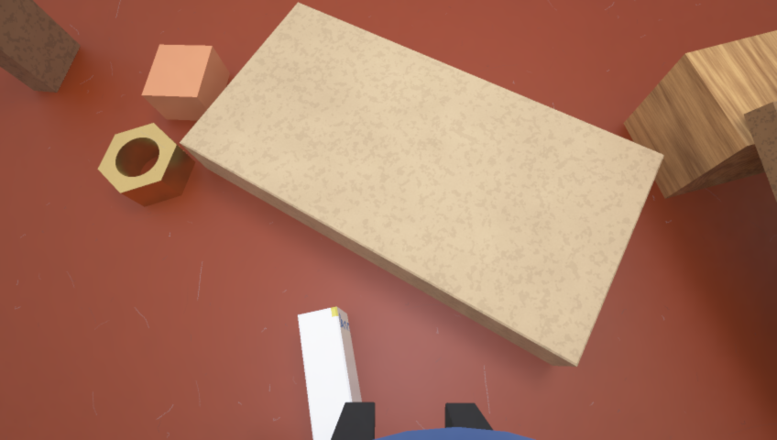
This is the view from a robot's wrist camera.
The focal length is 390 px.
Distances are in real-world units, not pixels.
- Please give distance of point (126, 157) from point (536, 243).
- 227 mm
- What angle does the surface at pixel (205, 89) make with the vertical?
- 0°
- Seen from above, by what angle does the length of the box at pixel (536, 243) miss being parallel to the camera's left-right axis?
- 31°
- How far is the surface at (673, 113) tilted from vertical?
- 0°
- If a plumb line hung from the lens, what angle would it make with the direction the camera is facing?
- 20°
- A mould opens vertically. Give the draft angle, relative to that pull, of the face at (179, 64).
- 90°
